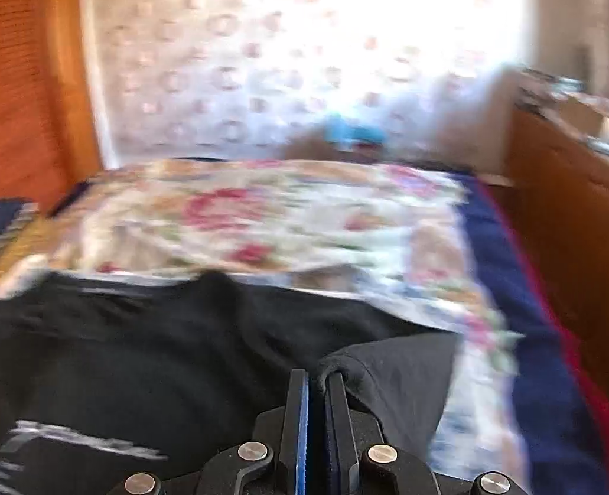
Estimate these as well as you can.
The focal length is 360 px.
**Let me know the depth of the surface at [397, 317].**
0.3 metres.

**Find the distance between the surface at [372, 38] and the surface at [332, 109].**
0.5 metres.

**Quick one: the surface at [134, 46] or the surface at [67, 180], which is farther out from the camera?**
The surface at [134, 46].

